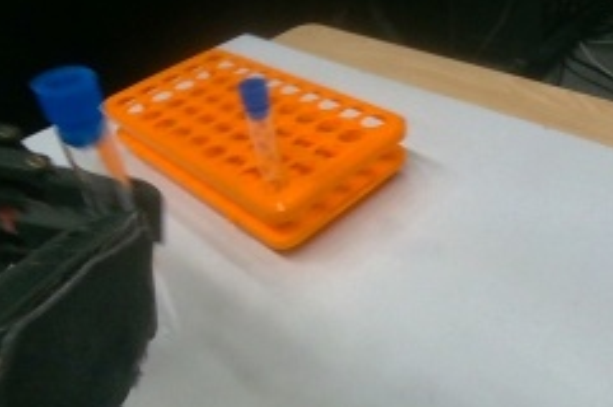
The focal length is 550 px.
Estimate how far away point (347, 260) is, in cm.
35.0
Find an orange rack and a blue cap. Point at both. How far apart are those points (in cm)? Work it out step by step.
Orange rack: at (176, 113), depth ≈ 43.1 cm
Blue cap: at (64, 87), depth ≈ 15.1 cm
Offset in the image plane ≈ 7.5 cm
Depth offset = 43.1 - 15.1 = 28.0 cm
Distance = √(offset in the image plane² + depth offset²) = √(7.5² + 28.0²) = 29.0 cm
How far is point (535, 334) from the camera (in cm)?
29.1
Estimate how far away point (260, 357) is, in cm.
30.1
